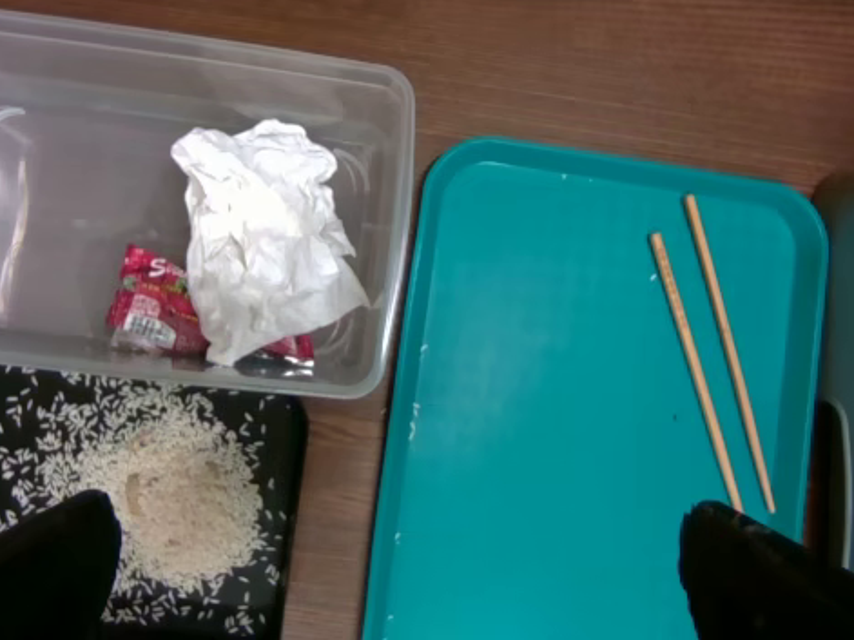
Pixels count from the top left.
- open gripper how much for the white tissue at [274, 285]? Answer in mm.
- around 97 millimetres
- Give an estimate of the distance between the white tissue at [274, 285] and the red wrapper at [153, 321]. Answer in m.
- around 0.082 metres
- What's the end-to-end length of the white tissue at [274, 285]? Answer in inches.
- around 5.4 inches
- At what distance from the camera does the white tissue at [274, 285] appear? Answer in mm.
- around 375 millimetres
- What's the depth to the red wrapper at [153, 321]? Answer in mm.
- around 376 millimetres
